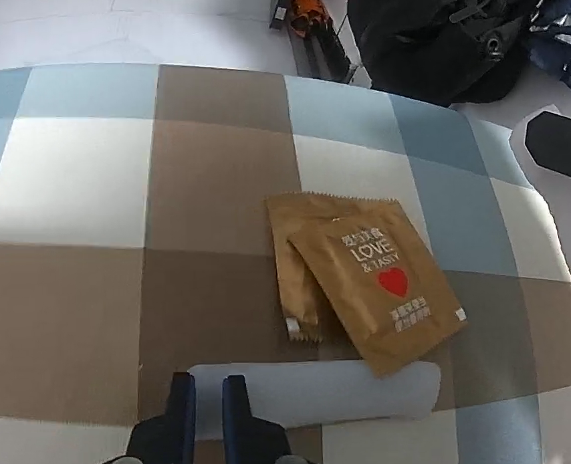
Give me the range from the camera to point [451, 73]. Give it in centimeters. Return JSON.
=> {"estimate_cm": 40.4}
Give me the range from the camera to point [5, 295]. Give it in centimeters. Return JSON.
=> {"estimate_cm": 11.4}
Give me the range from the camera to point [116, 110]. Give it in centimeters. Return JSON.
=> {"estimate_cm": 16.4}
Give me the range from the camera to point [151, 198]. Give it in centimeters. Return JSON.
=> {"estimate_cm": 14.9}
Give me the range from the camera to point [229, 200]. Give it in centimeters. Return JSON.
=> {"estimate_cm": 16.0}
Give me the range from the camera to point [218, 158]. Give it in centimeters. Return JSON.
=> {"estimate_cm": 16.8}
